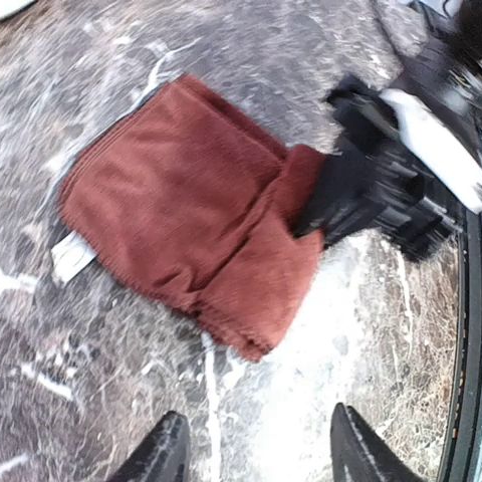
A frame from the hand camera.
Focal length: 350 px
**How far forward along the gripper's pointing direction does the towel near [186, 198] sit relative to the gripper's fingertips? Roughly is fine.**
Around 6 inches

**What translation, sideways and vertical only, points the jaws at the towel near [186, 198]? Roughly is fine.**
Left: 2 inches, then up: 1 inch

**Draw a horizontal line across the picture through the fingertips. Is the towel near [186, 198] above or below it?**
Above

